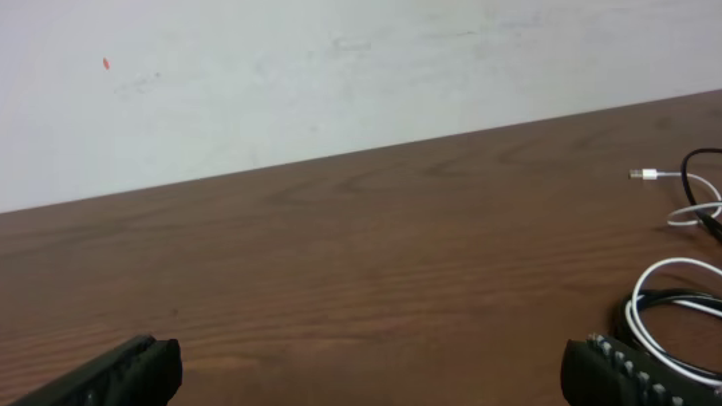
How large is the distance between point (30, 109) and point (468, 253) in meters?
0.55

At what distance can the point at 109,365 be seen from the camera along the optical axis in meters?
0.08

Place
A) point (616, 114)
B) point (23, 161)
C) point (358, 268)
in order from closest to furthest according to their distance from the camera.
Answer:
point (358, 268) → point (23, 161) → point (616, 114)

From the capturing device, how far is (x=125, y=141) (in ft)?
1.87

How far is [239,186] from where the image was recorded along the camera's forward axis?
56.9 centimetres

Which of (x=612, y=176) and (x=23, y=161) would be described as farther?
(x=23, y=161)

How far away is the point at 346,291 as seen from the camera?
0.37m

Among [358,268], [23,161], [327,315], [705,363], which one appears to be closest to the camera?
[705,363]

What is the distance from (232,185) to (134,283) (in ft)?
0.63

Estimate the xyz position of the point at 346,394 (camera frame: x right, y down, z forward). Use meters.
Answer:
(-0.010, 0.125, 0.283)

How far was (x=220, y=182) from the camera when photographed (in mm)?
589

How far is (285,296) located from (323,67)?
31.1cm

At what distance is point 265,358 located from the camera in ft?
1.04

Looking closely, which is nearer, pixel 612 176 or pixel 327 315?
pixel 327 315

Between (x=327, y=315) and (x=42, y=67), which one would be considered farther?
(x=42, y=67)

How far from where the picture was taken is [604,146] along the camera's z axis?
543 mm

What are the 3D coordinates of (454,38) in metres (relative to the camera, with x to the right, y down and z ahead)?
(0.121, -0.213, 0.560)

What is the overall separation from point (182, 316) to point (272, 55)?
1.082 ft

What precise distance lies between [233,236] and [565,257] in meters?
0.33

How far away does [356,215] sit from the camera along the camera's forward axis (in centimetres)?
47.3

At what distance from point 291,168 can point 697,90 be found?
24.83 inches

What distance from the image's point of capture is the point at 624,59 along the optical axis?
2.001 feet

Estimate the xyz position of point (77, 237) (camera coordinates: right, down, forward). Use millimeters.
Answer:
(-330, 41, 512)
